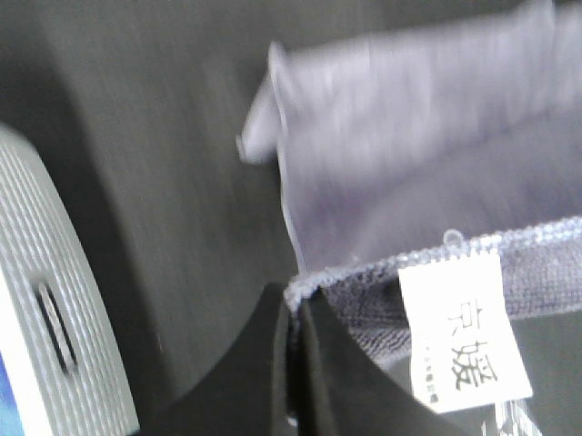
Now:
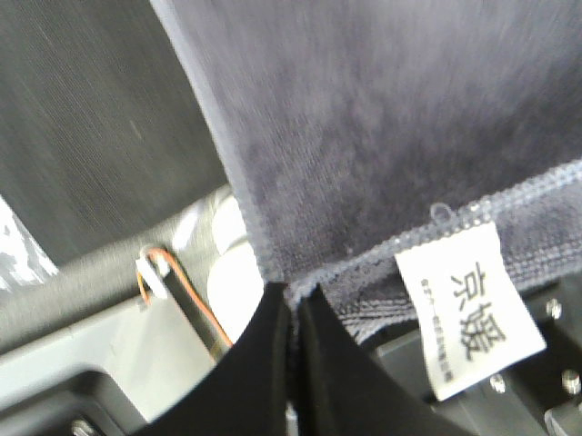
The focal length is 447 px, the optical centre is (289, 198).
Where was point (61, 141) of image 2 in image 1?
out of view
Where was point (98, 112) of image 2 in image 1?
out of view
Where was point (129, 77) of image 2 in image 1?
out of view
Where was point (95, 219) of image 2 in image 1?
out of view
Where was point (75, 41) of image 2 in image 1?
out of view
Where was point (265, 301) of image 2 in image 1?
on the gripper
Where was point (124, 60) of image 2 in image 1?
out of view
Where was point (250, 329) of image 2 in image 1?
on the gripper
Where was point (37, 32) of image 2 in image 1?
out of view
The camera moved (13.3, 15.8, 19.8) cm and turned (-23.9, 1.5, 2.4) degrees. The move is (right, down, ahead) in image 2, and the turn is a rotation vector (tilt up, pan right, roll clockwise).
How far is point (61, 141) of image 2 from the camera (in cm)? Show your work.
Match in image 1: out of view, so can't triangulate
Depth by eye ≈ 24.9 cm
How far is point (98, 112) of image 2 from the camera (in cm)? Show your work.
Match in image 1: out of view, so can't triangulate
Depth by eye ≈ 24.5 cm
